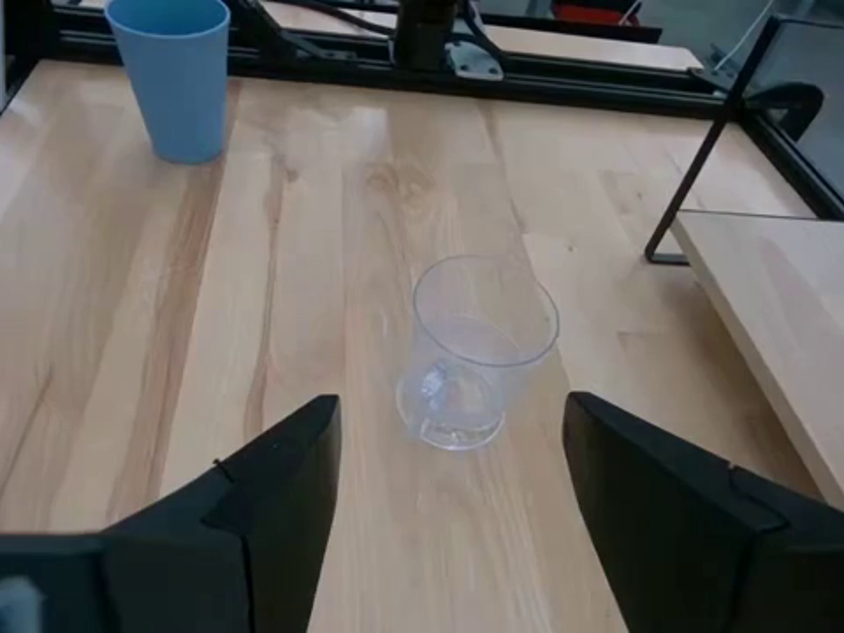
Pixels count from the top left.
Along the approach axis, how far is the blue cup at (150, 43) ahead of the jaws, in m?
Roughly 0.308 m.
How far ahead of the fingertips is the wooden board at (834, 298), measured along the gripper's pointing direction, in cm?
26.2 cm.
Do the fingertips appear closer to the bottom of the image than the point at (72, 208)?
Yes.
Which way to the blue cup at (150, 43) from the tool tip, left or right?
Easy: left.
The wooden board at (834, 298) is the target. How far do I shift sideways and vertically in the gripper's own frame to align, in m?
Shift 0.282 m to the right and 0.063 m down.
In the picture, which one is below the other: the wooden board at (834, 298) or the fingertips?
In the picture, the fingertips are below the wooden board at (834, 298).
